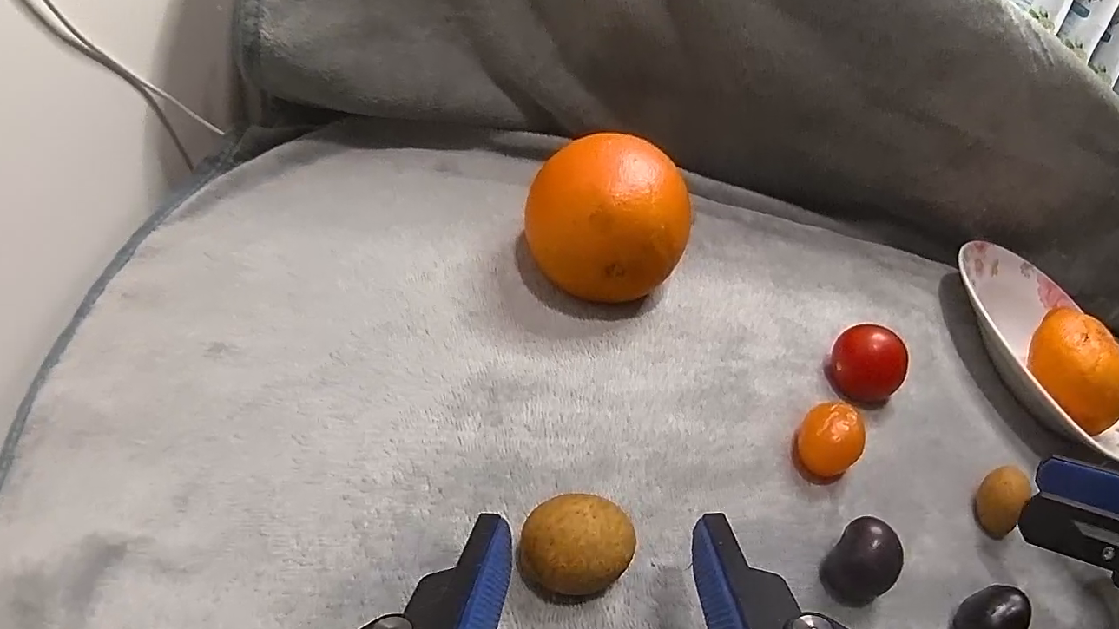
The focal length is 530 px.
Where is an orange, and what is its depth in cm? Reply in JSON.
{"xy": [605, 203], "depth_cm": 17.1}
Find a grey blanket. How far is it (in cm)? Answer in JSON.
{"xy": [798, 42], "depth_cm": 21.2}
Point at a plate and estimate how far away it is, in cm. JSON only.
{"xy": [1010, 292], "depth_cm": 28.4}
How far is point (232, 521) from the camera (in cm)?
11.7
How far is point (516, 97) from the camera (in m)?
0.253
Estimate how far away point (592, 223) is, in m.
0.172
